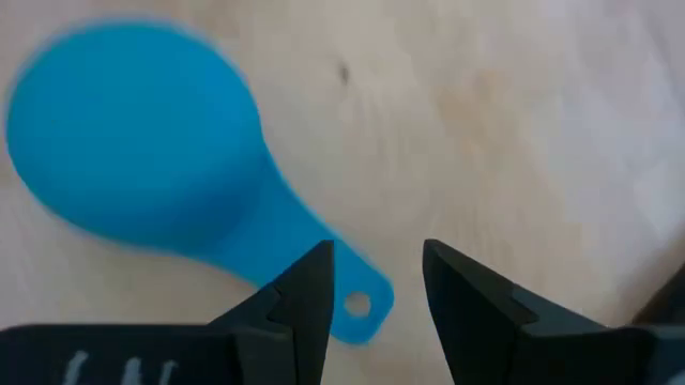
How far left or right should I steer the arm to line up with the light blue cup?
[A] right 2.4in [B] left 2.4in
B
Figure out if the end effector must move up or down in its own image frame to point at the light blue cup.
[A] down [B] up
B
